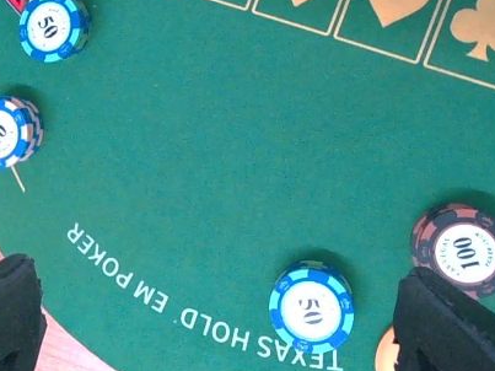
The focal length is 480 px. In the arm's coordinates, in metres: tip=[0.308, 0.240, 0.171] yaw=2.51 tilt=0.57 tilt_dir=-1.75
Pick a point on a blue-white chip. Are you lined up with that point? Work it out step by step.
Blue-white chip: at (310, 306)
Where the gripper would land: (307, 202)
Gap right in the picture ~ 0.002 m
Gap up in the picture ~ -0.048 m
Picture right, in the arm's axes = (cos(yaw), sin(yaw)) = (cos(2.51), sin(2.51)) = (-0.807, 0.590)
Picture up, in the arm's axes = (-sin(yaw), cos(yaw)) = (-0.590, -0.807)
Move = gap right * picture right + gap up * picture up = 0.002 * (-0.807, 0.590) + (-0.048) * (-0.590, -0.807) = (0.027, 0.040) m
Target = tip + move = (0.308, 0.240) + (0.027, 0.040) = (0.335, 0.280) m
Distance to move = sqrt(0.027**2 + 0.040**2) = 0.048 m
Lined up (within 0.02 m)? 0.048 >= 0.02, so no
